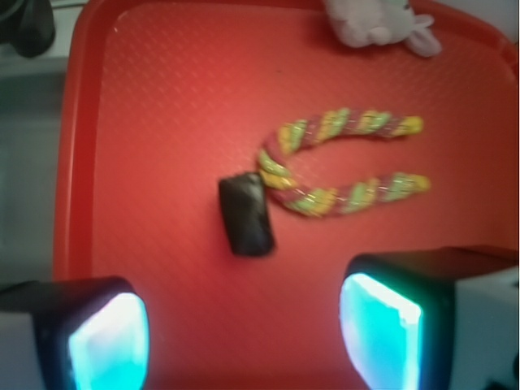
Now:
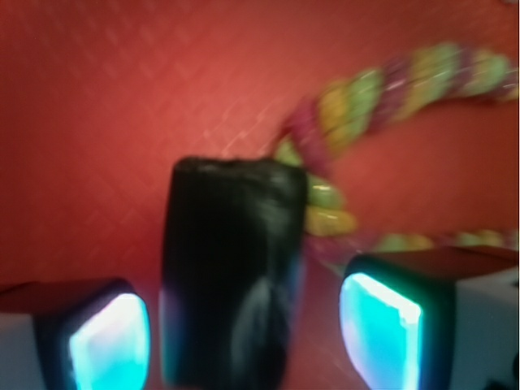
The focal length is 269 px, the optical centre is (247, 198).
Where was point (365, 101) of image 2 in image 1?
[299, 133]
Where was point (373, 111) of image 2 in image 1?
[303, 137]
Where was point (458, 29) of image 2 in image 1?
[360, 89]
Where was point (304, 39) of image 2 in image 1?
[274, 103]
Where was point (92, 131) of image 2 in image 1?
[173, 149]
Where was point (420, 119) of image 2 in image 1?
[336, 139]
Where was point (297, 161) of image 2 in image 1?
[270, 160]
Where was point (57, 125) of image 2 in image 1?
[155, 147]
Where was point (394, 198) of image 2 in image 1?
[324, 180]
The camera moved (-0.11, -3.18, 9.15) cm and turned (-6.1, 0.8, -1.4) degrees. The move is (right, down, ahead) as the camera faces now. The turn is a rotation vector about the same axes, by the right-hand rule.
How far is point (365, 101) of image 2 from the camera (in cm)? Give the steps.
Match in image 1: (299, 133)
Lens distortion: small
With the camera's turn undone = (299, 133) rotated by (6.1, -0.8, 1.4) degrees = (299, 103)
Disparity in x = 299 - 365 = -66 px
Pixels from centre = 299 - 247 = 52 px
Depth = (focal length * move right - pixels from centre * move ahead) / disparity = (269 * (-0.11) - 52 * 9.15) / (-66) = (-29.59 - 475.8) / (-66) = -505.39 / (-66) = 7.7 cm
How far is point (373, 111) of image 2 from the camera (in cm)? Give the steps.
Match in image 1: (303, 137)
Lens distortion: small
With the camera's turn undone = (303, 137) rotated by (6.1, -0.8, 1.4) degrees = (303, 108)
Disparity in x = 303 - 373 = -70 px
Pixels from centre = 303 - 247 = 56 px
Depth = (focal length * move right - pixels from centre * move ahead) / disparity = (269 * (-0.11) - 56 * 9.15) / (-70) = (-29.59 - 512.4) / (-70) = -541.99 / (-70) = 7.7 cm
